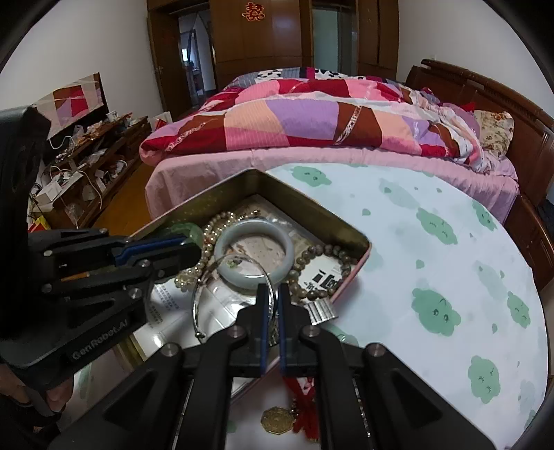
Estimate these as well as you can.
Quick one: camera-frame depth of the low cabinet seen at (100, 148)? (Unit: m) Around 1.290 m.
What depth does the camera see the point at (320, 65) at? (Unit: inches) Around 105.8 in.
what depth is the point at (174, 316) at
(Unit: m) Around 0.159 m.
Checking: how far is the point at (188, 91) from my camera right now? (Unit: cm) Around 309.3 cm.
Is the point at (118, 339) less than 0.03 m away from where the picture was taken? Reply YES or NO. NO.
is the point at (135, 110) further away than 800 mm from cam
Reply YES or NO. YES.
